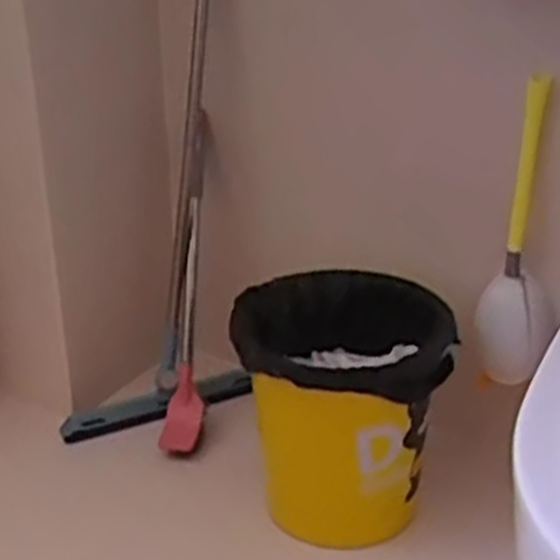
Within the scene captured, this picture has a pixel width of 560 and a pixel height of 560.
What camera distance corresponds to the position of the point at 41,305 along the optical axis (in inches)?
58.56

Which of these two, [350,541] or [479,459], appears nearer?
[350,541]

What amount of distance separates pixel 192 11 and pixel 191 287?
46.5 cm

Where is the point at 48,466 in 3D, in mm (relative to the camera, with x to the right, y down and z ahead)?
(-364, 293, 1439)

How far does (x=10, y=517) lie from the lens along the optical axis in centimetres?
142.6

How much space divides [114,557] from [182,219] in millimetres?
550

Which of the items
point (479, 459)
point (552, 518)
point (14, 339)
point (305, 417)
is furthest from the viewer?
point (14, 339)

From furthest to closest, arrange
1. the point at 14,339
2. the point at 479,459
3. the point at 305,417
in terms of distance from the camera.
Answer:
the point at 14,339, the point at 479,459, the point at 305,417

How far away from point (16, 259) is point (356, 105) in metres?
0.606

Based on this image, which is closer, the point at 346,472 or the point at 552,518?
the point at 552,518

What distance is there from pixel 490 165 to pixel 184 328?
555 millimetres

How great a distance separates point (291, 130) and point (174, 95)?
251 mm

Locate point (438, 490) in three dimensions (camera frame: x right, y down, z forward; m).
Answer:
(0.244, 0.324, 1.423)

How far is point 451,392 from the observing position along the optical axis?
1373 millimetres

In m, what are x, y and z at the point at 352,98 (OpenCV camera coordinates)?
(0.114, -0.286, 1.446)

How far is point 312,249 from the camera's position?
165.4 cm

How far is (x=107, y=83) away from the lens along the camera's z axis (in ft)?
5.597

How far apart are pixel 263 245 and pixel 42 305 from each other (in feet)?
1.402

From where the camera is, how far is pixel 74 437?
4.726 ft

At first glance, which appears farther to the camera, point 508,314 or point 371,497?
point 508,314

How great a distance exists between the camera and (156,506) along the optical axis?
142.7cm

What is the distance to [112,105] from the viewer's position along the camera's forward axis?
5.644ft

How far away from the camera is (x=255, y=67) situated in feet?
4.982
